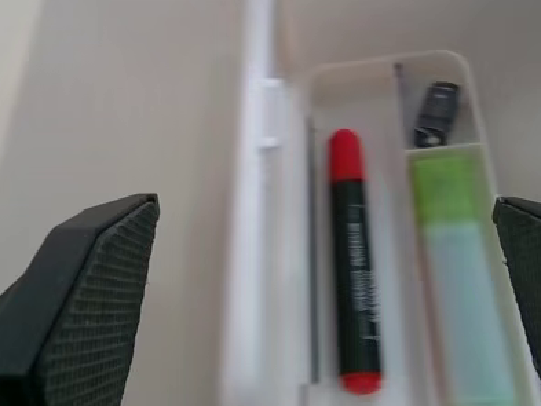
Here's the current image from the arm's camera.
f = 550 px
(1) Point 410,339 — depth (cm)? Answer in JSON.
Solution: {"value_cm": 22.4}
(2) Point 114,222 — depth (cm)? Answer in JSON.
Solution: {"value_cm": 8.3}
(3) Point 479,135 — depth (cm)? Answer in JSON.
Solution: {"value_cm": 25.7}
(4) Point 138,252 — depth (cm)? Answer in JSON.
Solution: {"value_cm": 9.3}
(5) Point 399,233 — depth (cm)? Answer in JSON.
Solution: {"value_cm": 24.6}
(6) Point 252,37 — depth (cm)? Answer in JSON.
Solution: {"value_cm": 19.1}
(7) I want to know how far point 357,297 is from the camera. Report lengths in cm. Answer in JSON.
Solution: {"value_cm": 22.8}
